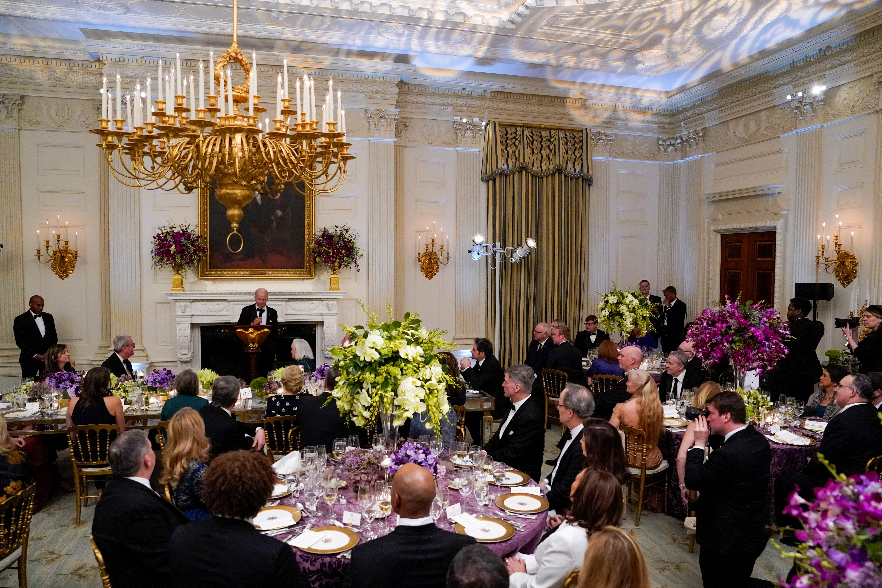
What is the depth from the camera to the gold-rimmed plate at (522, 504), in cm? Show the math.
Edges: (495, 503), (548, 503)
Real size across the line of sight ≈ 28.9 cm
Apparent size = 548 − 495 = 53 px
Focal length ≈ 610 px
Distance = focal length × real size / apparent size = 610 × 28.9 / 53 = 332.6 cm
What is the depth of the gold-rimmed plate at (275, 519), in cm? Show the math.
Edges: (250, 520), (301, 514)
Real size across the line of sight ≈ 25.3 cm
Apparent size = √((301 − 250)² + (520 − 514)²) = 51 px
Distance = focal length × real size / apparent size = 610 × 25.3 / 51 = 302.6 cm
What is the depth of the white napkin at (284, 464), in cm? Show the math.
Edges: (271, 465), (301, 465)
Real size across the line of sight ≈ 17.7 cm
Apparent size = 301 − 271 = 30 px
Distance = focal length × real size / apparent size = 610 × 17.7 / 30 = 359.9 cm
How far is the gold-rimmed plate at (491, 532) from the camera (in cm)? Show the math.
Edges: (455, 529), (515, 529)
Real size across the line of sight ≈ 29.0 cm
Apparent size = 515 − 455 = 60 px
Distance = focal length × real size / apparent size = 610 × 29.0 / 60 = 294.8 cm
